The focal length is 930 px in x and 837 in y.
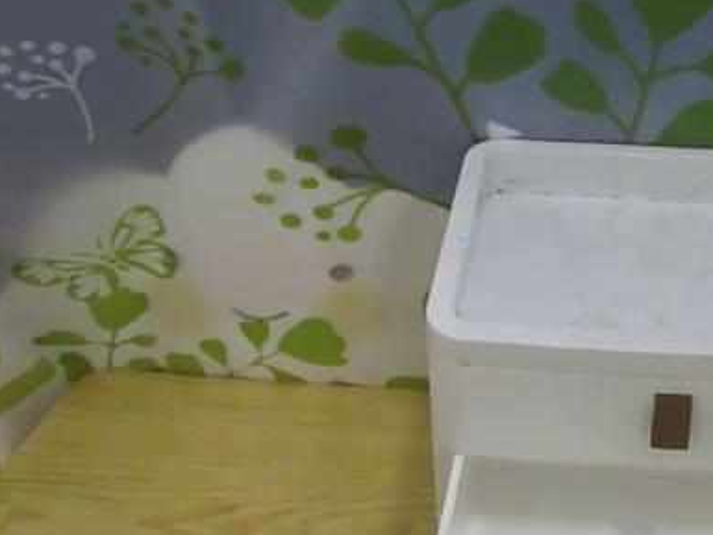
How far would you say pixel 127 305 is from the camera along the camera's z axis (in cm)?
82.6

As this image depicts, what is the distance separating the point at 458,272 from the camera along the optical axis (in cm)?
53.9

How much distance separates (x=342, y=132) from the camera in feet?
2.076

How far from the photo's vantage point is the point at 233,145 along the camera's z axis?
670mm

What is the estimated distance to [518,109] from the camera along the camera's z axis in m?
0.609

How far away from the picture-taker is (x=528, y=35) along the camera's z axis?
55.7 centimetres

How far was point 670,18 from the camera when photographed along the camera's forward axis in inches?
20.86

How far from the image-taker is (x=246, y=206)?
0.706 m

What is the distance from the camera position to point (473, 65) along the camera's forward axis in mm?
582
